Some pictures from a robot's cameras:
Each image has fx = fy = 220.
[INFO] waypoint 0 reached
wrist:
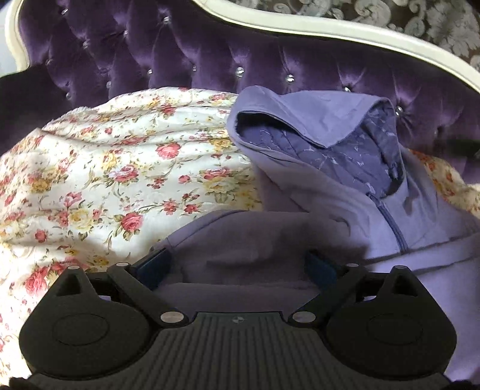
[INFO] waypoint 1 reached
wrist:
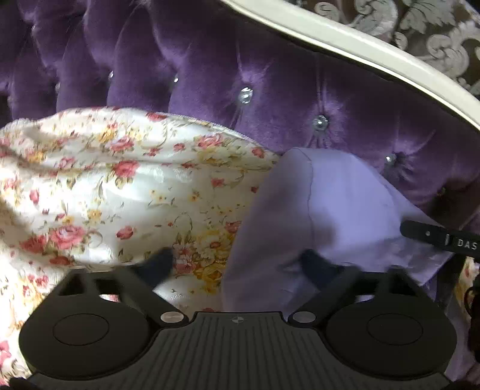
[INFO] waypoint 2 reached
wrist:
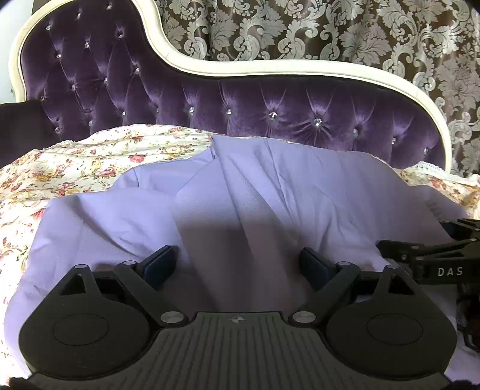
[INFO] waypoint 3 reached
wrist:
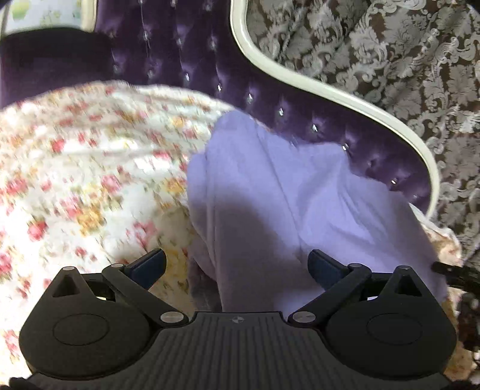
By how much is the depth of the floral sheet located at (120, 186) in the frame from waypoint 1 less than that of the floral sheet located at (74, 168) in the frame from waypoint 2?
12 centimetres.
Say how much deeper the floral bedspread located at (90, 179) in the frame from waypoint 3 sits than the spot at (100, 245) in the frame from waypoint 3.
3 centimetres.
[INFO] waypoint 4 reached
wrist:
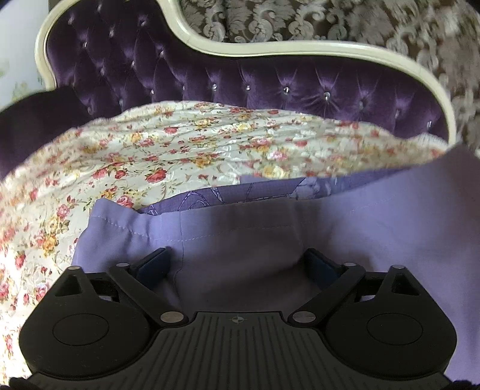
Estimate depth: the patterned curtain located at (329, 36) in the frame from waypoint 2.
35 centimetres.
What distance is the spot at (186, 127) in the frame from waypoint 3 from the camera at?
36 centimetres.
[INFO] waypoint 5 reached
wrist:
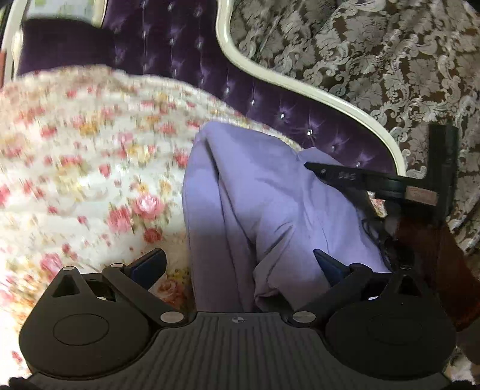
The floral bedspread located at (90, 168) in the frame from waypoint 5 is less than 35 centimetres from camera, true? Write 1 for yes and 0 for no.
1
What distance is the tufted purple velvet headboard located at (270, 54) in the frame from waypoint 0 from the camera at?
31 centimetres.
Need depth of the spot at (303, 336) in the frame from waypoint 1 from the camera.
5 centimetres.
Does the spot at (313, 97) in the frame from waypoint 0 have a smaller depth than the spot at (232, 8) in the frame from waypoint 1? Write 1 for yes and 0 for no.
0
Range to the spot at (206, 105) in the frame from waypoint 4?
49 centimetres.
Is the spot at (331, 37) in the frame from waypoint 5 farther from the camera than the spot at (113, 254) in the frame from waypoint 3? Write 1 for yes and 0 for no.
1
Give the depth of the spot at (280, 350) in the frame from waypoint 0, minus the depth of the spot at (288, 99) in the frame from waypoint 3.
-47 centimetres.
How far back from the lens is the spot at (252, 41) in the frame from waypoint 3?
50 centimetres.
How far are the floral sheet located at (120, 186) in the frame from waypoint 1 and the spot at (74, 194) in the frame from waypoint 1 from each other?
4 centimetres.
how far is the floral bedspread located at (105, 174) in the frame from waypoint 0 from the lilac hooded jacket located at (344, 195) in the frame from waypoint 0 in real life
22 centimetres.
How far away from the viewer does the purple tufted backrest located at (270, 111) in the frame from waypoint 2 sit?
42 centimetres.
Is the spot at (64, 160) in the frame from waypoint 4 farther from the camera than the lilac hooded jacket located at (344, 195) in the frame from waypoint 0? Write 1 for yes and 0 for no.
1
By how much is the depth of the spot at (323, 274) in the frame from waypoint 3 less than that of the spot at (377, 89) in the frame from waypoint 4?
27 centimetres.
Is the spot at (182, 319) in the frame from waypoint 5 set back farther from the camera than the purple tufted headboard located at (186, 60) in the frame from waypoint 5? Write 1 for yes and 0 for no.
0
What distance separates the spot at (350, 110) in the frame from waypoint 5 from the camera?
56 centimetres.
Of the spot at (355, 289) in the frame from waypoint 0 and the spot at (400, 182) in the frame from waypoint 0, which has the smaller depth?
The spot at (355, 289) in the frame from waypoint 0.
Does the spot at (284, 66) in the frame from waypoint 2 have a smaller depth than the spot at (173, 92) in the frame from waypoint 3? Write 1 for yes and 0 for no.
1
